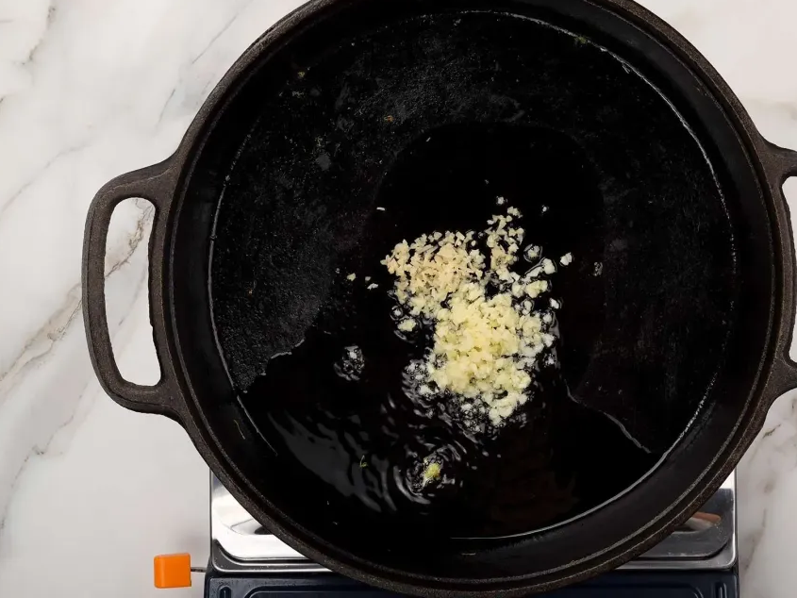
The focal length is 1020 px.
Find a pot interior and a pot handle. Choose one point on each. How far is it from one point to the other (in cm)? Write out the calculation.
Pot interior: at (430, 165), depth ≈ 47.3 cm
Pot handle: at (96, 286), depth ≈ 41.3 cm
Difference across the image ≈ 14.4 cm
Depth difference = 47.3 - 41.3 = 6.0 cm
Total distance = sqrt(difference across the image^2 + depth difference^2) = sqrt(14.4^2 + 6.0^2) = 15.6 cm
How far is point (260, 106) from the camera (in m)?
0.468
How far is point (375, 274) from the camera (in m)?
0.471
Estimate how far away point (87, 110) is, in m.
0.518
